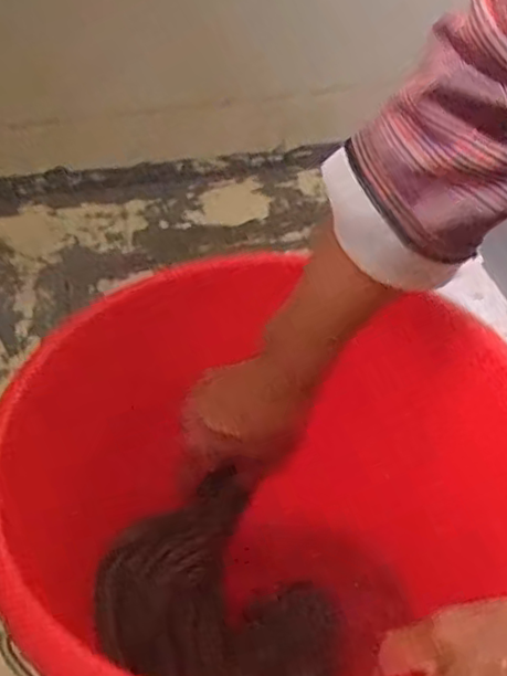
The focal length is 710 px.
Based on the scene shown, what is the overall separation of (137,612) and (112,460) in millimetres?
106

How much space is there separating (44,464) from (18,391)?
0.05 metres

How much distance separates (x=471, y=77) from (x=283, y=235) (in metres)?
0.59

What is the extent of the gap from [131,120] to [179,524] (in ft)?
1.81

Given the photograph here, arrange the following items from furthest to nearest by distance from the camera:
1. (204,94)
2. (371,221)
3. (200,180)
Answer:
(200,180) → (204,94) → (371,221)

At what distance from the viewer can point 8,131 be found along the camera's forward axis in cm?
84.7

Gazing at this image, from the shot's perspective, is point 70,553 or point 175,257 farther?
point 175,257

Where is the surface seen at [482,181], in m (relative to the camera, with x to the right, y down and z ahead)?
(0.109, -0.074, 0.341)

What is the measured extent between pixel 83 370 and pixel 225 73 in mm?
521

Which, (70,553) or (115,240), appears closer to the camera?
(70,553)

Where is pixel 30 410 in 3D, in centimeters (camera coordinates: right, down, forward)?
(-13.2, 4.3, 42.2)

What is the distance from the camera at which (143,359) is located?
48.0 cm

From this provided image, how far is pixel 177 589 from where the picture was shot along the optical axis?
1.604 ft

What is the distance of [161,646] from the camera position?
480 millimetres

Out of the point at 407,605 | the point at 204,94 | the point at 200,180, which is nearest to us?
the point at 407,605

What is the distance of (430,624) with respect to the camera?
0.28 m

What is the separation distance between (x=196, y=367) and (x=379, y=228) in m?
0.17

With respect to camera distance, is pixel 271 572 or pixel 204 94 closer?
pixel 271 572

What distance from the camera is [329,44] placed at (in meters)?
0.90

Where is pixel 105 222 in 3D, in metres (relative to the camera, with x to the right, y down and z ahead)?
(-0.189, -0.147, 0.920)

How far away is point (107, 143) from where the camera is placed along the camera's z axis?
89.5 cm

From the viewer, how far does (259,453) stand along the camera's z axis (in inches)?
17.17

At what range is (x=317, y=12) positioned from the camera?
851mm
